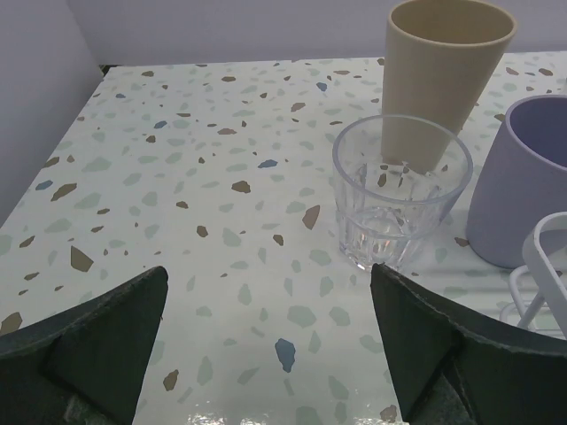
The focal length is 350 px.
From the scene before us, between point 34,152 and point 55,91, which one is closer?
point 34,152

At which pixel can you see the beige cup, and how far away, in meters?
(445, 75), 0.234 meters

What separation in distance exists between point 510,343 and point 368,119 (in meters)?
0.188

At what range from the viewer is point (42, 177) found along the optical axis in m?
0.342

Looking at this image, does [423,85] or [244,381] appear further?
[423,85]

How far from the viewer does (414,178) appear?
27.0 centimetres

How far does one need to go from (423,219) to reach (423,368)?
0.391 feet

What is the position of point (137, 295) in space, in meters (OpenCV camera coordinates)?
(-0.052, 0.028, 0.119)

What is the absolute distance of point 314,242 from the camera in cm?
27.8

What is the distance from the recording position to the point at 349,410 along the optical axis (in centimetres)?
20.0

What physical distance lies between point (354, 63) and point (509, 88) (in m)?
0.192

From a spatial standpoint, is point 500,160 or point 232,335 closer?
point 500,160

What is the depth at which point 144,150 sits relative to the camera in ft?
1.186

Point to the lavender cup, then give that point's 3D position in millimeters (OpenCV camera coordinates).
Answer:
(523, 177), at (132, -21, 192)

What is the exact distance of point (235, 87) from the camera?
437 mm

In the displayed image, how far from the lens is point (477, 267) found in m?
0.257

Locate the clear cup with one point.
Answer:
[400,189]

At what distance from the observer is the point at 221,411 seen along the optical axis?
20.2cm

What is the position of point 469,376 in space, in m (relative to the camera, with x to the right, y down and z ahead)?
(0.038, 0.034, 0.072)

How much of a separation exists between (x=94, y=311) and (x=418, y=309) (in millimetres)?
92
